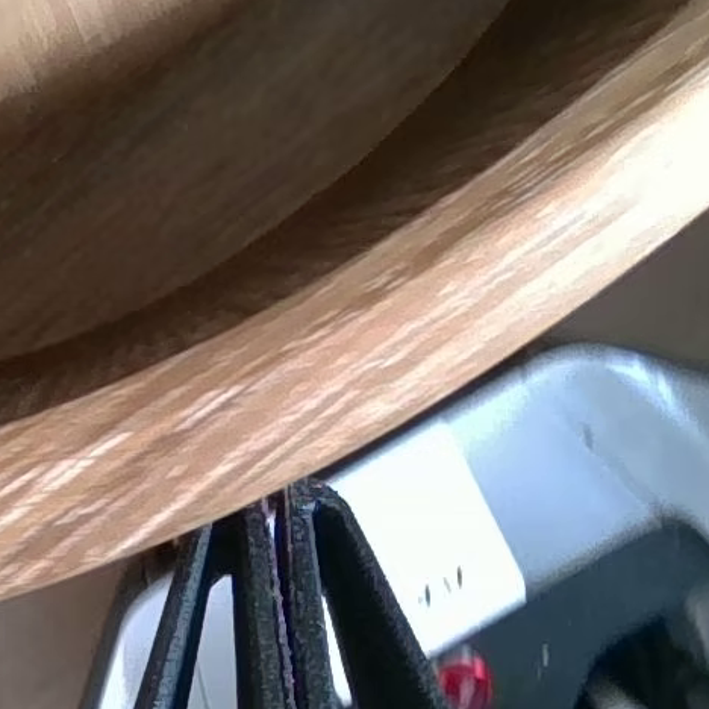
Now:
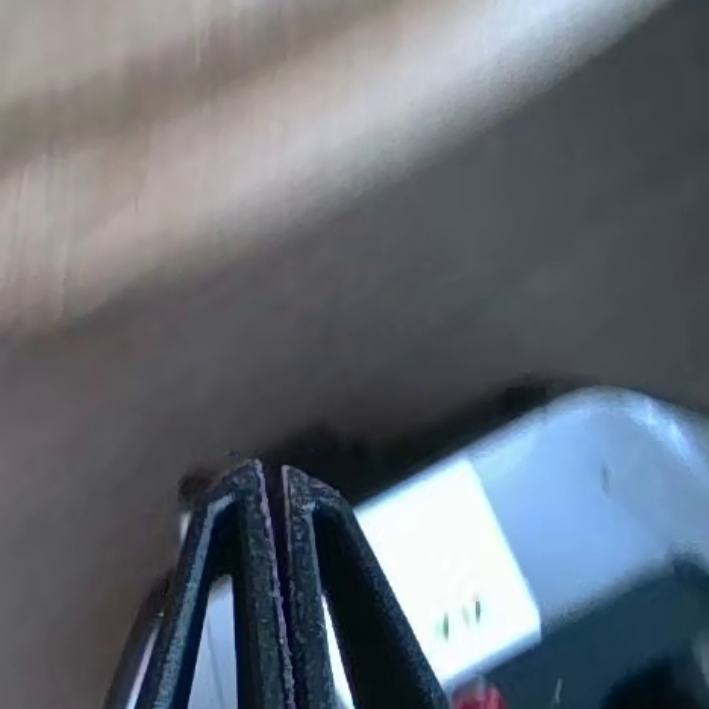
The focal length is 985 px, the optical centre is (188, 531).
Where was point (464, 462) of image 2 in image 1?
[441, 425]
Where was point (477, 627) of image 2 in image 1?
[459, 594]
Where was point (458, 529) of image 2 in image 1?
[437, 494]
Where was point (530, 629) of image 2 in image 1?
[515, 593]
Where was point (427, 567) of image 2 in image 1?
[407, 534]
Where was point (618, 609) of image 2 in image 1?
[605, 570]
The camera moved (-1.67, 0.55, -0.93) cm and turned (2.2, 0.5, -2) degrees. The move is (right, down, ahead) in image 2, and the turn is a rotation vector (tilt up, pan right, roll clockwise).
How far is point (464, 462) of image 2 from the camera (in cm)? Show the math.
In image 1: (441, 425)
Lens distortion: small
Without the rotation = (441, 425) rotated by (-2.2, -0.5, 2) degrees = (434, 472)
Parallax in x = 434 − 464 = -30 px
Pixels from centre = 434 − 188 = 246 px
Depth = (focal length × move right − pixels from centre × move ahead) / parallax = (985 × (-1.67) − 246 × (-0.93)) / (-30) = (-1644.95 − (-228.78)) / (-30) = -1416.17 / (-30) = 47.2 cm
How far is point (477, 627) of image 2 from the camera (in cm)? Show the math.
In image 1: (459, 594)
Lens distortion: small
Without the rotation = (459, 594) rotated by (-2.2, -0.5, 2) degrees = (448, 641)
Parallax in x = 448 − 477 = -29 px
Pixels from centre = 448 − 188 = 260 px
Depth = (focal length × move right − pixels from centre × move ahead) / parallax = (985 × (-1.67) − 260 × (-0.93)) / (-29) = (-1644.95 − (-241.8)) / (-29) = -1403.15 / (-29) = 48.4 cm
